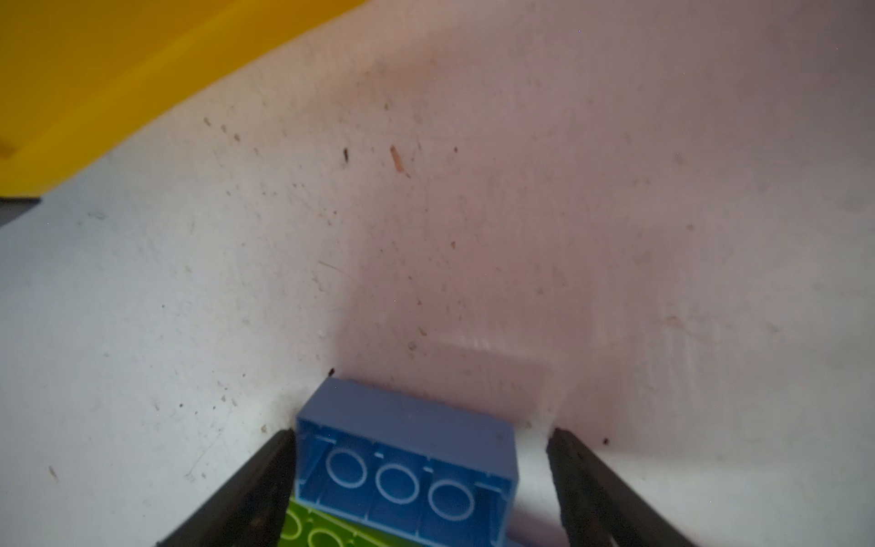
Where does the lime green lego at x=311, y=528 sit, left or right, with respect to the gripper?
left
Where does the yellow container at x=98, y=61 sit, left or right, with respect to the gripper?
left
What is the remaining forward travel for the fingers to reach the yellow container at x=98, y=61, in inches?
0.4 in
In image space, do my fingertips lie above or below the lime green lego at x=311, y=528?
above
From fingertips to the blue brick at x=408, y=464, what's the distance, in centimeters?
0.7 cm
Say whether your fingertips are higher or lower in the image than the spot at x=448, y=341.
lower
